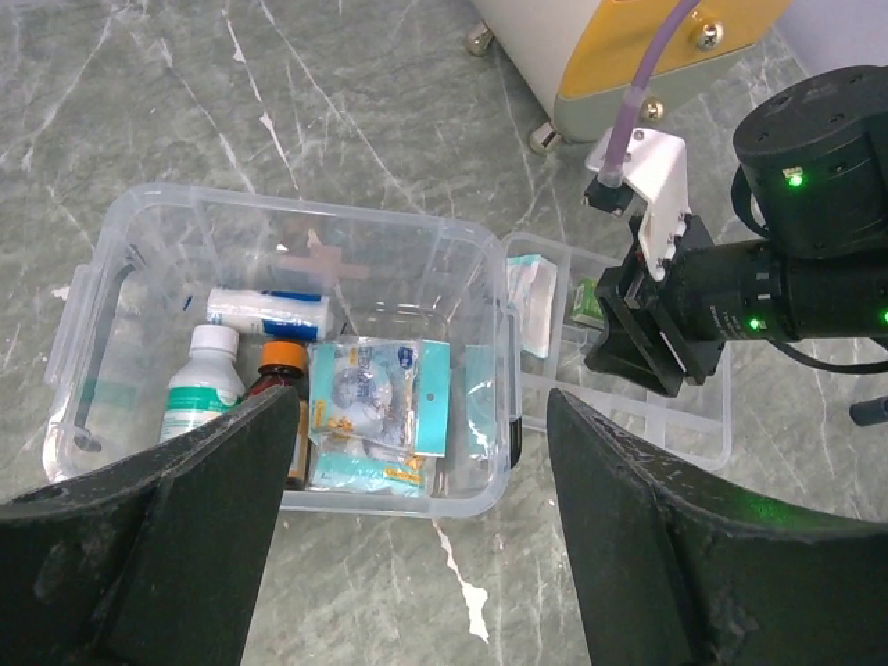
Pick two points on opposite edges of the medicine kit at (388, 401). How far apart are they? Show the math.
Physical size ≈ 16.0 cm
Edges: (375, 512), (411, 215)
Size in pixels = √((411 − 375)² + (512 − 215)²) = 299 px
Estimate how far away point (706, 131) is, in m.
0.558
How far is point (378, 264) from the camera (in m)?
0.346
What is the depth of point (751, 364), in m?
0.470
